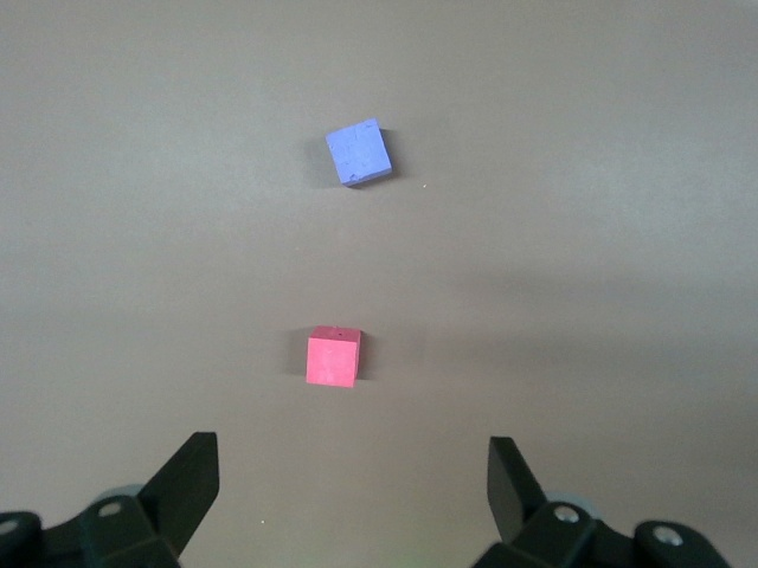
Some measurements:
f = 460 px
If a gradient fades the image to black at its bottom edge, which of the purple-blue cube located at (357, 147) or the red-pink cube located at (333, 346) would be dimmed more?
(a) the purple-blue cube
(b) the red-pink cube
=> (b)
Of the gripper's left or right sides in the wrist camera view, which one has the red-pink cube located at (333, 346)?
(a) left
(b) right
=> (a)
